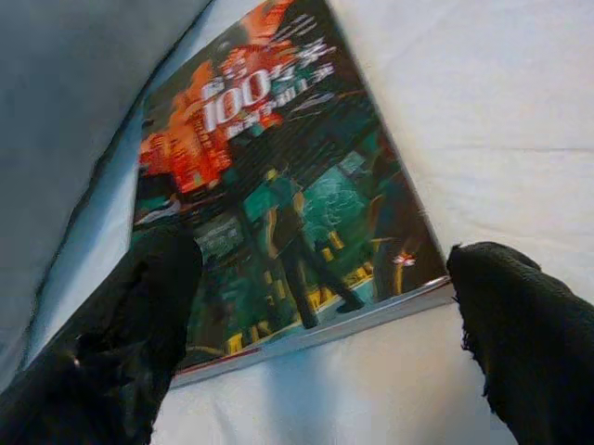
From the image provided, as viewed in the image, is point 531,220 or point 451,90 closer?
point 531,220

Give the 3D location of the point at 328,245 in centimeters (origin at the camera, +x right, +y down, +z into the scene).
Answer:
(1.2, 0.9, 14.2)

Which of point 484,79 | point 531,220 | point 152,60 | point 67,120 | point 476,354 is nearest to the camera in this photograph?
point 476,354

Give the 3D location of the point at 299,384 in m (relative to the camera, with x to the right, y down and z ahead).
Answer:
(0.001, 0.060, 0.140)

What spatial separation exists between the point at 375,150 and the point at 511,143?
50mm

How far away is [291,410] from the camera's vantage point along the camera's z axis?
5.42 inches

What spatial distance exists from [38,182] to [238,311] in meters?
0.157

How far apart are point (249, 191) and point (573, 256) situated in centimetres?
12.7

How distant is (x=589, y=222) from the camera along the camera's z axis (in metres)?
0.118

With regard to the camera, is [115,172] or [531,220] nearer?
[531,220]

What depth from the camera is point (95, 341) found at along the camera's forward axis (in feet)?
0.197

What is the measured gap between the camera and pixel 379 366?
128 mm

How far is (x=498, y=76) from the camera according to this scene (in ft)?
0.515

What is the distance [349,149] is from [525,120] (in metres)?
0.067

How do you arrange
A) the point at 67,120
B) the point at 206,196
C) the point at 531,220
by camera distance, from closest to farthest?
the point at 531,220 < the point at 206,196 < the point at 67,120

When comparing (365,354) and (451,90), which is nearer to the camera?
(365,354)

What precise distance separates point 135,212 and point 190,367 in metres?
0.104

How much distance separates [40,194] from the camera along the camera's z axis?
0.224m

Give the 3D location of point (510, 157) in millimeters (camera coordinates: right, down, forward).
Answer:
(80, -24, 139)

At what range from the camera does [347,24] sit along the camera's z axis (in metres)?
0.223

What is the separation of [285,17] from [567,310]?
214 millimetres

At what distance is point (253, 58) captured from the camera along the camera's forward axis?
0.222 meters

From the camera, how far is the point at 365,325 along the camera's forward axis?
0.133 meters
